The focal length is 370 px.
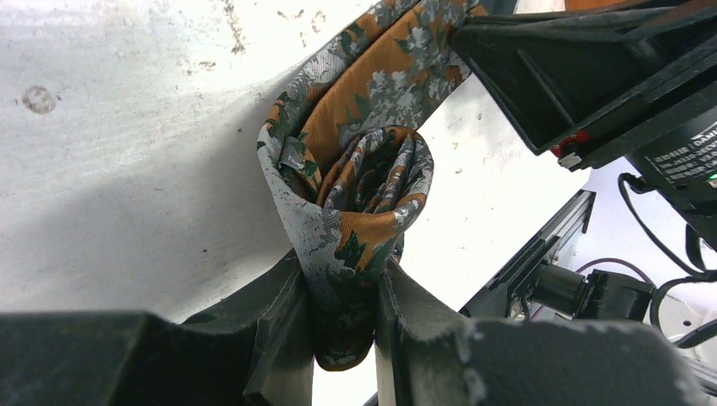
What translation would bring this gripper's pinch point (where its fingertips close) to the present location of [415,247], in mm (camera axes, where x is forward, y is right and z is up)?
(116, 48, -12)

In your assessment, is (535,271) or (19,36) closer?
(19,36)

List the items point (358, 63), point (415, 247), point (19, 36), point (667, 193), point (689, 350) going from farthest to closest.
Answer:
1. point (689, 350)
2. point (415, 247)
3. point (667, 193)
4. point (358, 63)
5. point (19, 36)

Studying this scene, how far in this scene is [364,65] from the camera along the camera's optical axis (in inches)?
6.41

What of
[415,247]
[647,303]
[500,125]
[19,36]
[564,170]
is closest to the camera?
[19,36]

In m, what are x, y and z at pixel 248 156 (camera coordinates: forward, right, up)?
(0.144, -0.043, 0.020)

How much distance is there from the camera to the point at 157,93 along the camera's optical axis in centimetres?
11.4

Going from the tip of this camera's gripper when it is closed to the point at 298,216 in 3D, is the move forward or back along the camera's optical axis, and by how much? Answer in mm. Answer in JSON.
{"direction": "back", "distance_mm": 48}

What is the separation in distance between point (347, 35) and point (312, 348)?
0.421 ft

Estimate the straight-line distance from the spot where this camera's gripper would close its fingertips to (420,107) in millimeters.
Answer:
99

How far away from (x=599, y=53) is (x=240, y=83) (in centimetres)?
16.2

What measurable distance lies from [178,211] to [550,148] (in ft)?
0.602

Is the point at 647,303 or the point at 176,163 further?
the point at 647,303

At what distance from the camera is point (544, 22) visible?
0.612 feet

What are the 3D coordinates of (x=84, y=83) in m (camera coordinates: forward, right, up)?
(0.100, -0.075, 0.034)

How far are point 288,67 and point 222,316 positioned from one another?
0.107 m

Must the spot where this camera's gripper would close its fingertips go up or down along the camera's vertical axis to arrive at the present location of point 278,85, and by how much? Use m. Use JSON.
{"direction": "up", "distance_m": 0.066}

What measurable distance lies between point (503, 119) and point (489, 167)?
0.043 meters

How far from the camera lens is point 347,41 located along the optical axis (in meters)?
0.159

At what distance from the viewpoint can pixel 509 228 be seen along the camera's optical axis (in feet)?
1.344

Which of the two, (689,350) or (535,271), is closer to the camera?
(689,350)

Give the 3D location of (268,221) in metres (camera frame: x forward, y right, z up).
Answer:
(0.161, -0.039, -0.006)

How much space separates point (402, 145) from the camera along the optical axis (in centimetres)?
15.6

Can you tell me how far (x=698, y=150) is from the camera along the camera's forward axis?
6.79 inches

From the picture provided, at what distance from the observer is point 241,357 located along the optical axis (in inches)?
2.12

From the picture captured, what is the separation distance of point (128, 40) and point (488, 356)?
0.404 feet

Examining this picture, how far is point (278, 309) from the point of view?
0.261ft
